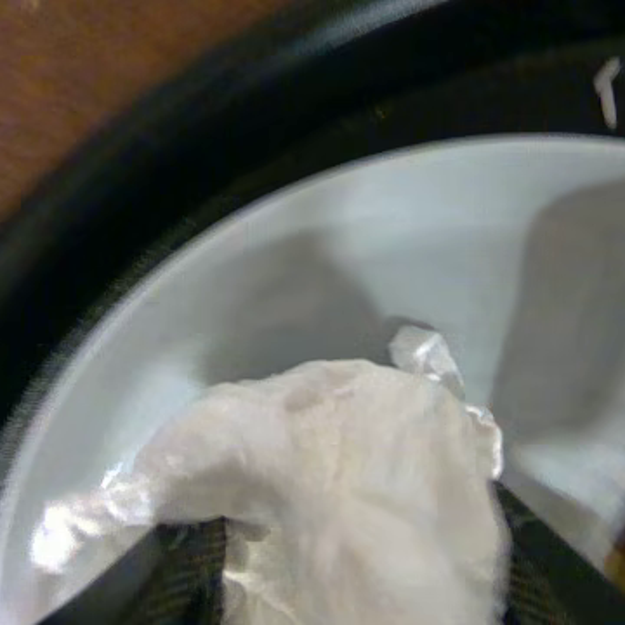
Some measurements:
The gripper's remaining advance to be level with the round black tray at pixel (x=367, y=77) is 3.2 centimeters.
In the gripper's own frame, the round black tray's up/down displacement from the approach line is 6.6 centimeters up.
